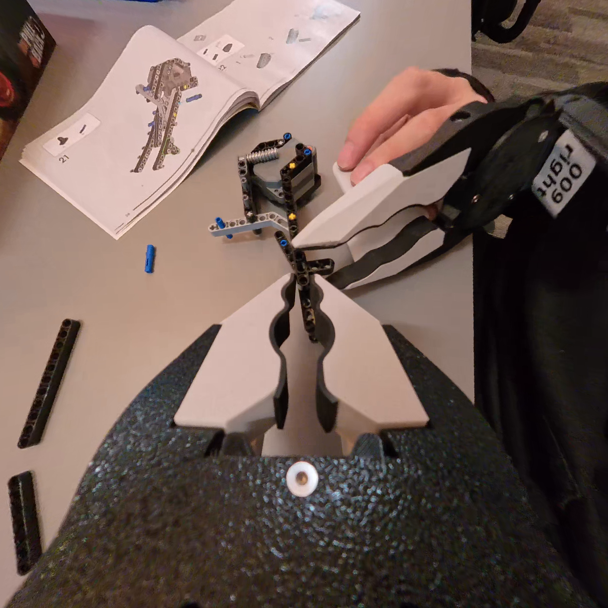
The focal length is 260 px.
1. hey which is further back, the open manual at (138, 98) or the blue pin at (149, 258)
The open manual is the more distant one.
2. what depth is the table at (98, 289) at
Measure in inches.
8 inches from the camera.
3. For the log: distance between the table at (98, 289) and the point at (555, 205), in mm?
About 327 millimeters, straight-line.
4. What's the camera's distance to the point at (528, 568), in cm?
I'd estimate 4 centimeters.
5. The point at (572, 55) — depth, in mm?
Its depth is about 1432 millimeters.
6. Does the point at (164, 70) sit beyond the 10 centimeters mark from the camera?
yep
